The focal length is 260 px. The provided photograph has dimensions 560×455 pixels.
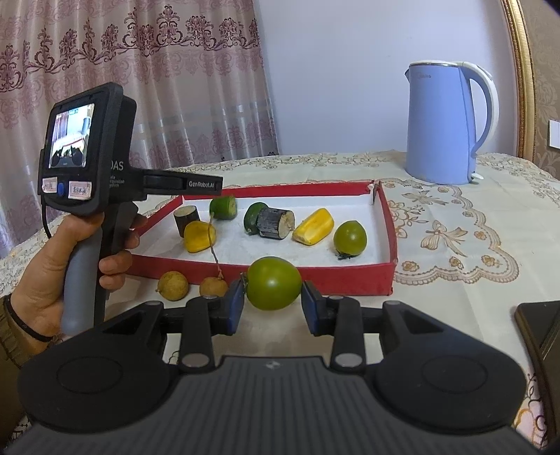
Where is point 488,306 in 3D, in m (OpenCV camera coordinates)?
(0.188, 0.074, 0.160)

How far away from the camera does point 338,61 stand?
1.076m

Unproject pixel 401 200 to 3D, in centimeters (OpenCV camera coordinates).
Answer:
(20.2, -3.4, 37.2)

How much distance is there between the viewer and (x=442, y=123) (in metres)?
0.374

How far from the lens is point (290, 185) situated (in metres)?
0.387

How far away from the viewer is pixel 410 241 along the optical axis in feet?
0.892

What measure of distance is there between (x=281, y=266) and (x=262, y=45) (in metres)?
1.491

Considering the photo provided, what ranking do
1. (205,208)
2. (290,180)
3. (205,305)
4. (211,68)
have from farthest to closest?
(211,68) > (290,180) > (205,208) > (205,305)

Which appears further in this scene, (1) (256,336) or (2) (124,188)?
(1) (256,336)

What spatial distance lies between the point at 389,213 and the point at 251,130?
4.120 ft

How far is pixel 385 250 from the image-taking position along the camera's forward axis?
0.249 metres

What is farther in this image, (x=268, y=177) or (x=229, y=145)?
(x=229, y=145)

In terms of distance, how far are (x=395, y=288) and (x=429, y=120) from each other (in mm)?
353

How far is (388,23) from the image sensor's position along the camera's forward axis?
852mm

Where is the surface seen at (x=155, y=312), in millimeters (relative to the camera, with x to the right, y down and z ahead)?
(-39, 30, 78)

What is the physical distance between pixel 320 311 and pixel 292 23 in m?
1.464

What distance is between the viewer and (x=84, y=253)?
0.161 meters

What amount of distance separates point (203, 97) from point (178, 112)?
0.526 ft

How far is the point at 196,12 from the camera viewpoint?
37.11 inches

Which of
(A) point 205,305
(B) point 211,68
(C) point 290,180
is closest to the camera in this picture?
(A) point 205,305

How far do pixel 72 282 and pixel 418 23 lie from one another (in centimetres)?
138.6

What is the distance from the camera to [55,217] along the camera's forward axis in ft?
2.428

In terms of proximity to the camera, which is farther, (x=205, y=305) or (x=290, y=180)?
(x=290, y=180)
